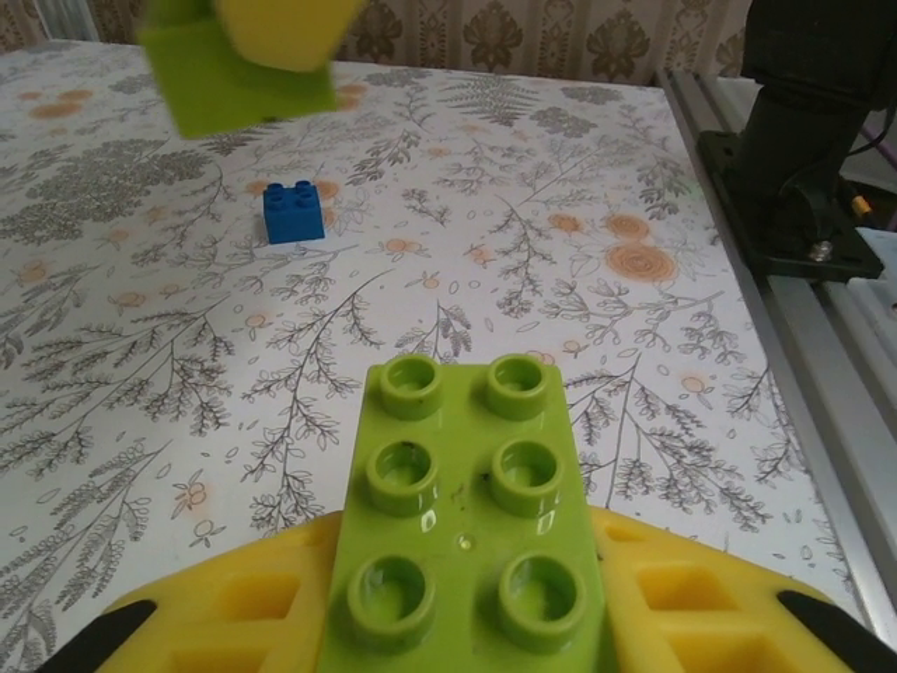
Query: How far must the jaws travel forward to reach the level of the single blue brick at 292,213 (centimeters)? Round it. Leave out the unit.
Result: 23
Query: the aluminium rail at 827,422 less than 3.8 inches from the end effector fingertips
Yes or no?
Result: no
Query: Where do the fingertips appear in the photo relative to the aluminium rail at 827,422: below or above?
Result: below
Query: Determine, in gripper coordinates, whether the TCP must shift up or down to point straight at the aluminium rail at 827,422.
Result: down
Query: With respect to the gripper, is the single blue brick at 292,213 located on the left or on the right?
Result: left
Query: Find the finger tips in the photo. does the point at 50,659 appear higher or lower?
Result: lower
